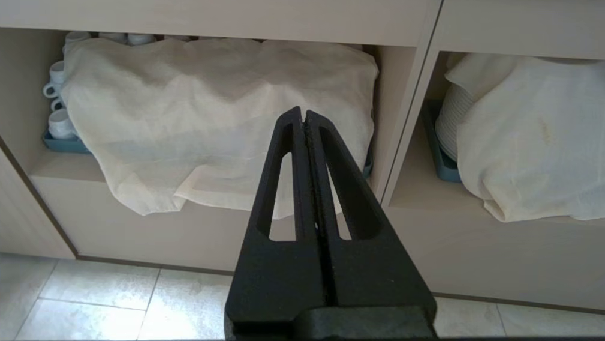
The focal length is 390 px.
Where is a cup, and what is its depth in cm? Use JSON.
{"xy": [60, 123], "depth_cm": 93.4}
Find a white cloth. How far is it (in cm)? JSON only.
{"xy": [177, 103], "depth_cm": 85.3}
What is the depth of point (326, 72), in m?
0.842
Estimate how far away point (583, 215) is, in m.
0.819
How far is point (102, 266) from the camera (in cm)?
116.5
